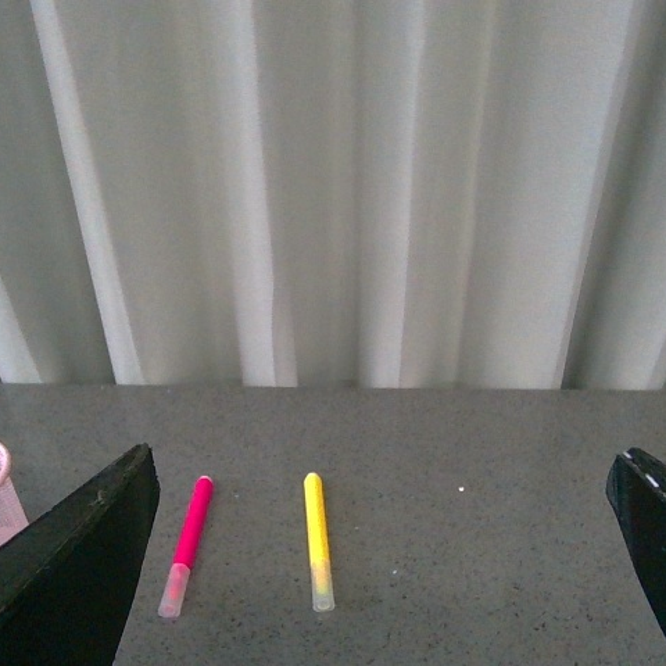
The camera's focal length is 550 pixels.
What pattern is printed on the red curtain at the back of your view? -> The curtain isn't red or patterned; it's plain and pale grey or off-white.
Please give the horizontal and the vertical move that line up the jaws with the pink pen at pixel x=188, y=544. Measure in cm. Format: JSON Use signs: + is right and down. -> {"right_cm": -12, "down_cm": 29}
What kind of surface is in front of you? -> A dark grey, speckled surface
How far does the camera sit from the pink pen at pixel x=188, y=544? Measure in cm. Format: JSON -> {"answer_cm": 43}
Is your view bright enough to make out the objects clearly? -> Yes, the light is soft and even enough to see the objects clearly.
